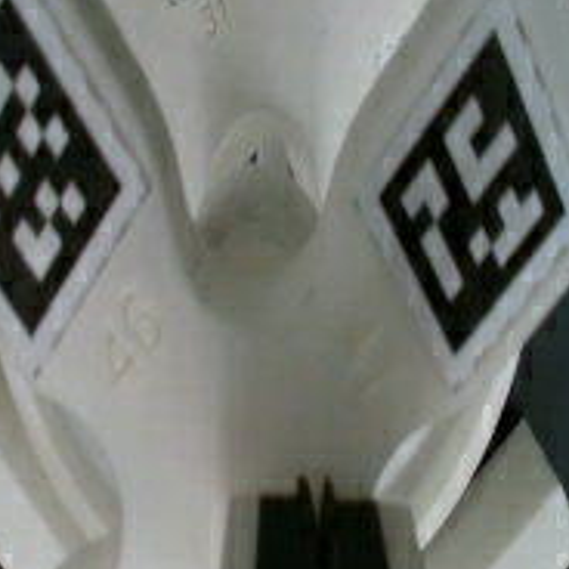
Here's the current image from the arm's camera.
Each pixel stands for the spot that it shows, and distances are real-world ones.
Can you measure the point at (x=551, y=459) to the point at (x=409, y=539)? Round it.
18 centimetres

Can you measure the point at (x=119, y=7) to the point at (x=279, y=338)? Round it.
13 centimetres

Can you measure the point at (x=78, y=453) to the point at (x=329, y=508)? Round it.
16 centimetres

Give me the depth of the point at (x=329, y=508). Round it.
7 centimetres

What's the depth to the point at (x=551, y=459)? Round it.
22 centimetres

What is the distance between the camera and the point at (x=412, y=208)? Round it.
7 centimetres

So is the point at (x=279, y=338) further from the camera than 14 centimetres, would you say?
No

